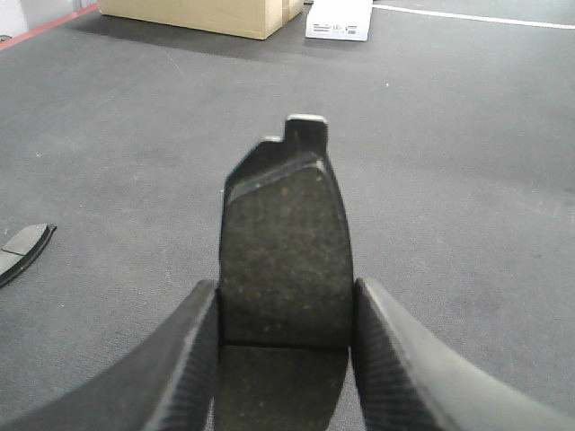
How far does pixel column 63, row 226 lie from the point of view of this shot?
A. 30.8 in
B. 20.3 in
B
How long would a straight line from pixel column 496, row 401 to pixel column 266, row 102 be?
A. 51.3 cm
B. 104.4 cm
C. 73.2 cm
C
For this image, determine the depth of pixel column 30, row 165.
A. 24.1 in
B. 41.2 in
A
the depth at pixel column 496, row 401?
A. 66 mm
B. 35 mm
A
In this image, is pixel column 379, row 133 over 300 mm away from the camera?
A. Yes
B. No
A
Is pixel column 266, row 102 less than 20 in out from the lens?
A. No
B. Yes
A
